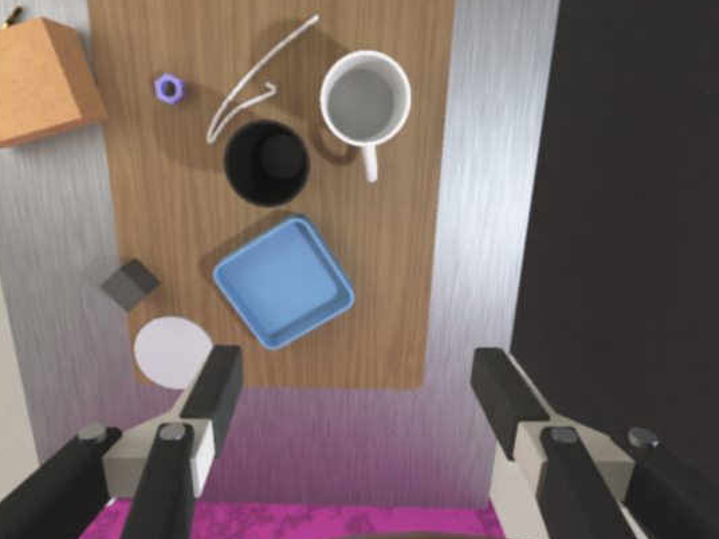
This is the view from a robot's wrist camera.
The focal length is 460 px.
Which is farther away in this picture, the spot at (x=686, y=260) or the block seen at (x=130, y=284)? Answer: The spot at (x=686, y=260).
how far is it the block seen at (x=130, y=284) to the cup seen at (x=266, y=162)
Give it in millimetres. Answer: About 199 mm.
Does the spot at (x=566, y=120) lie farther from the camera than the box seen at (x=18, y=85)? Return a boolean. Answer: True
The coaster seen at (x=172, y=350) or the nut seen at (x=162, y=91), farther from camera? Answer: The coaster.
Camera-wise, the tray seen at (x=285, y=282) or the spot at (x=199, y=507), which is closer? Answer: The tray seen at (x=285, y=282).
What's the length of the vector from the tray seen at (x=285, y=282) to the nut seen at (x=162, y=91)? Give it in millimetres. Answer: About 241 mm.
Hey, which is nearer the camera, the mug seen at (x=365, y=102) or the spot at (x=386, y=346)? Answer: The mug seen at (x=365, y=102).
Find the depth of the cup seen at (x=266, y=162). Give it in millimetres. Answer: About 489 mm.
